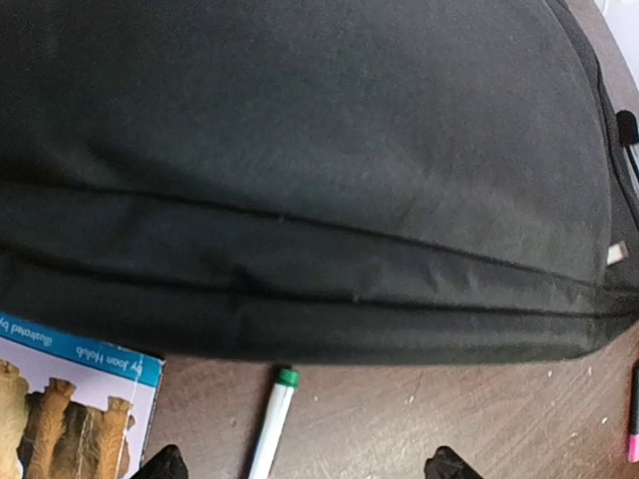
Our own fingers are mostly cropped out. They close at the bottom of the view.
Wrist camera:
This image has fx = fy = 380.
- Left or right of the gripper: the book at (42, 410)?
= left
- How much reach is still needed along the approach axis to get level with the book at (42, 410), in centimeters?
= 2.6
